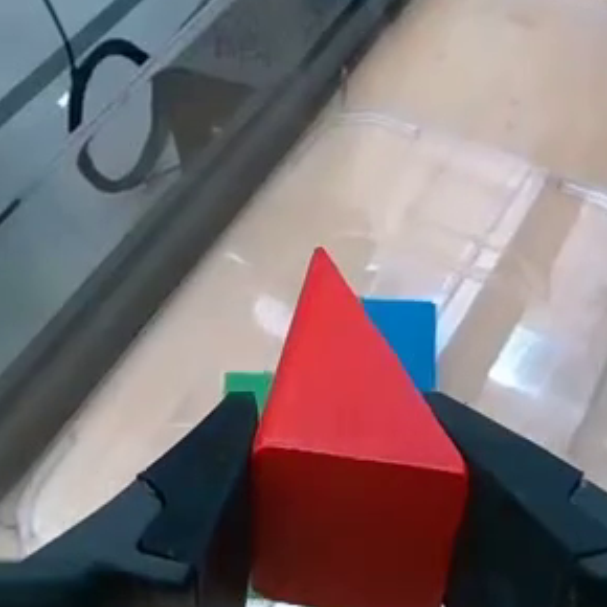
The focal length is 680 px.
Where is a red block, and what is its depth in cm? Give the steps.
Pixel: (358, 478)
Edge pixels: (265, 416), (462, 464)
Span in pixels = √((462 - 265)² + (464 - 416)²) = 203 px
Physical span ≈ 2.5 cm
Distance = focal length × physical span / span in pixels = 680 × 2.5 / 203 = 8.4 cm
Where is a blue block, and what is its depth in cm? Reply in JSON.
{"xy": [405, 319], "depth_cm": 21.3}
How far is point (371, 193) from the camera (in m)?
0.276
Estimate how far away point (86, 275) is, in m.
0.239
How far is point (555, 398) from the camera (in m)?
0.223
